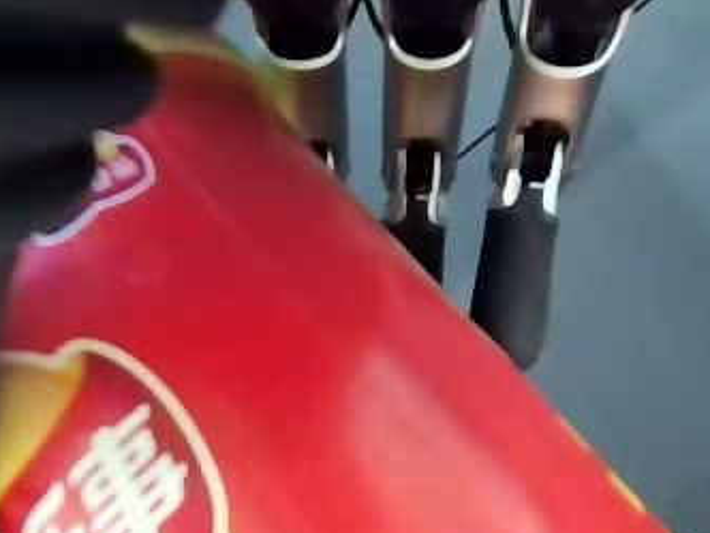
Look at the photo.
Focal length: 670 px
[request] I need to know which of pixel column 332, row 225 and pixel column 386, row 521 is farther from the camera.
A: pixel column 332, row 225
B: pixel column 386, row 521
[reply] A
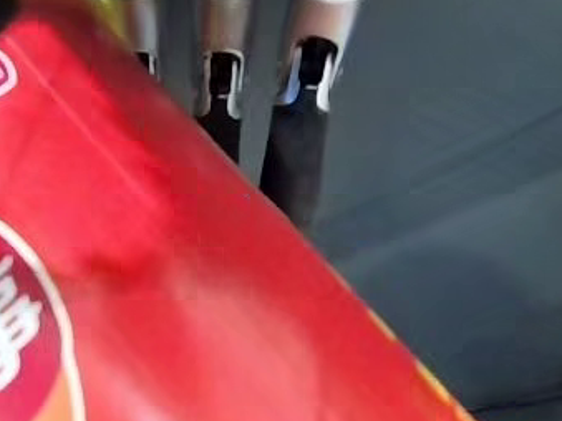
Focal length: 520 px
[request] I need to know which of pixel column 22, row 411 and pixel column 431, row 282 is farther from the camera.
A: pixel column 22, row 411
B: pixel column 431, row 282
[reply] B
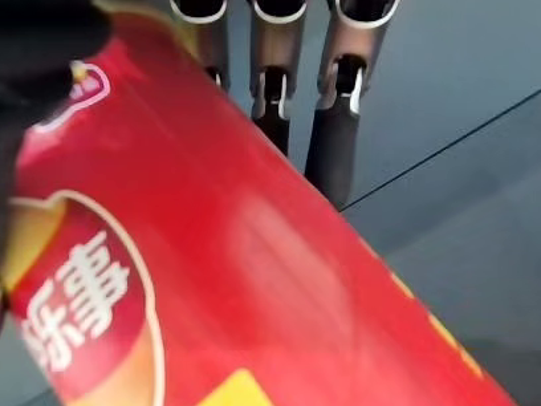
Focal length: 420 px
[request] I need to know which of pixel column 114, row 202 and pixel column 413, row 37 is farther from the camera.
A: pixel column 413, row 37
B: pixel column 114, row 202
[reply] A
